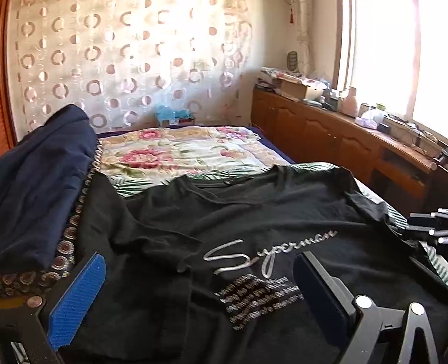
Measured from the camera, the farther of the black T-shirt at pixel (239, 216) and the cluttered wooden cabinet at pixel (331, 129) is the cluttered wooden cabinet.
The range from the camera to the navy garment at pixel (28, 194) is 0.6 feet.
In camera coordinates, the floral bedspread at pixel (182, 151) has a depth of 3.6 feet.
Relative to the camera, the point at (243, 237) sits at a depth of 0.9 feet.
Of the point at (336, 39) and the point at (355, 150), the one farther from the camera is the point at (336, 39).
